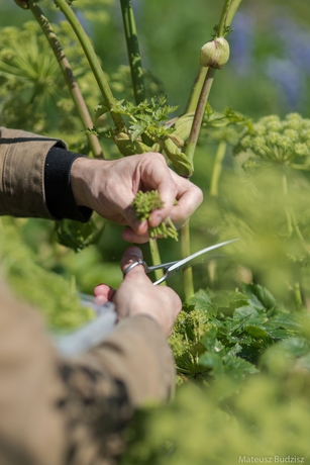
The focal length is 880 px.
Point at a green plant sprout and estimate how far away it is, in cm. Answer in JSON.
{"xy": [145, 213], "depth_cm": 65.8}
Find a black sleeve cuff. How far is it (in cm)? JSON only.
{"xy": [62, 186], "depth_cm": 78.6}
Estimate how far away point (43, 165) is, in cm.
79.3
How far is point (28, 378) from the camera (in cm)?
50.6
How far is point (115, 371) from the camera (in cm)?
54.6
